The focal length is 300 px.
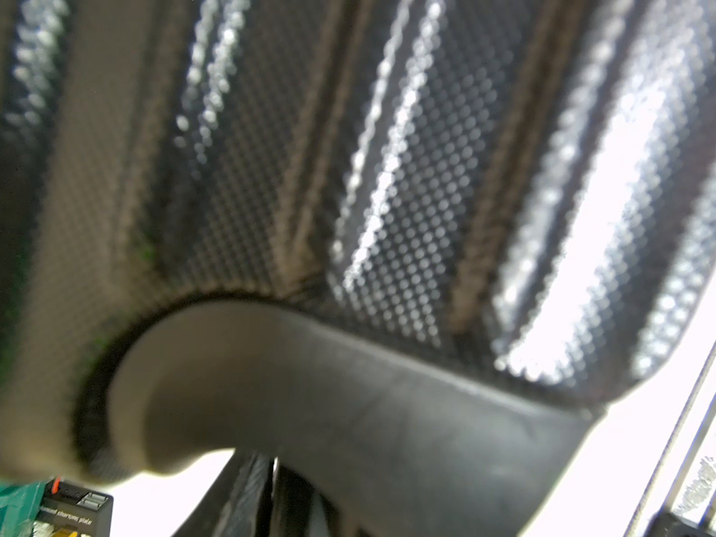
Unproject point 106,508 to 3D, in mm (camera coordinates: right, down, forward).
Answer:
(-234, 208, 268)

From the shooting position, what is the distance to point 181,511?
0.895ft

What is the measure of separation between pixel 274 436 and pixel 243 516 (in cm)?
2.4

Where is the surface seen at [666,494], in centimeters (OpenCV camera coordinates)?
(24.6, 16.9, 25.0)

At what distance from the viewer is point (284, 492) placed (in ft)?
0.218

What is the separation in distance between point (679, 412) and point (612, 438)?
5.3 centimetres

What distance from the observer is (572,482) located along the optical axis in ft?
0.838

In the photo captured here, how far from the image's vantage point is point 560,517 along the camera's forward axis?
0.257 metres

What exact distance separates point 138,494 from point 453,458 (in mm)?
359

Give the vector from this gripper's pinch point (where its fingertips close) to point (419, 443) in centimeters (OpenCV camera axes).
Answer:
(1.4, -2.3, -4.6)

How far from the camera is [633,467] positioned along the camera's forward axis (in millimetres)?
251

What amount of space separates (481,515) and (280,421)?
0.115ft

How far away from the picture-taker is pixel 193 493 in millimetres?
271

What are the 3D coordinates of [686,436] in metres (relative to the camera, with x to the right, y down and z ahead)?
(0.257, 0.123, 0.247)

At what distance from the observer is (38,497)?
0.255 metres

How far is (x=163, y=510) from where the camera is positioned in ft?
0.896

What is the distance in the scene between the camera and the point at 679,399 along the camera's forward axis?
246mm

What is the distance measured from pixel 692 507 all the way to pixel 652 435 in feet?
0.203
